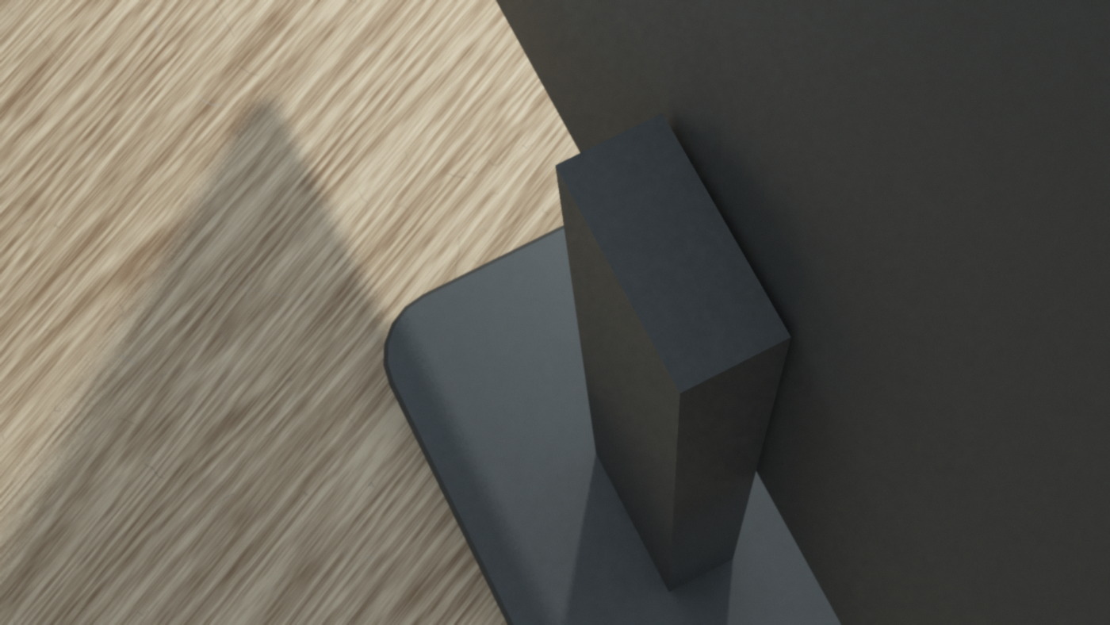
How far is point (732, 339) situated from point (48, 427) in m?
0.370

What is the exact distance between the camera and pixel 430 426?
2.064ft

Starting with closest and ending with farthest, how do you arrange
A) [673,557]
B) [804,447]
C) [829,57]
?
[829,57] < [804,447] < [673,557]

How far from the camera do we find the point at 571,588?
0.609 m

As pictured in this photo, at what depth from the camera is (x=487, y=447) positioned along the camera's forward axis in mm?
626

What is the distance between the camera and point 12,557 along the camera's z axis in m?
0.633

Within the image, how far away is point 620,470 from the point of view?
1.844 ft

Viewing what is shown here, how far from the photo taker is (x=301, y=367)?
0.649 metres

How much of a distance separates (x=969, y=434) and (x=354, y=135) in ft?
1.432

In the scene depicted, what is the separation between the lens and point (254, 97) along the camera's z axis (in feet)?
2.238

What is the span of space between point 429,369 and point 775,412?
241 millimetres

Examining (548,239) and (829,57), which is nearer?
(829,57)

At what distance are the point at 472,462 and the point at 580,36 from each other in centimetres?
23.6

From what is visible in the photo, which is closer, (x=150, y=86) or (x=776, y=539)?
(x=776, y=539)

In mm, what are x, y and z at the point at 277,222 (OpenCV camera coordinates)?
(-105, -34, 666)

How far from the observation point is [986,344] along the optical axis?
0.796 feet

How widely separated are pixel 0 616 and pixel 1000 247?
19.43 inches

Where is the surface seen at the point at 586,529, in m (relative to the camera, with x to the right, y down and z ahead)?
(0.011, 0.076, 0.615)

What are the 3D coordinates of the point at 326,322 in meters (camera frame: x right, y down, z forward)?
(-0.085, 0.004, 0.653)

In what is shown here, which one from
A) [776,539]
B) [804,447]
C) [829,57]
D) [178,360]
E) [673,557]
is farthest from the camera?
[178,360]

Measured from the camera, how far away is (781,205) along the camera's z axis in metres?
0.315

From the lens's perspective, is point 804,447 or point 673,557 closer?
point 804,447

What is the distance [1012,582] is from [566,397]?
349 millimetres
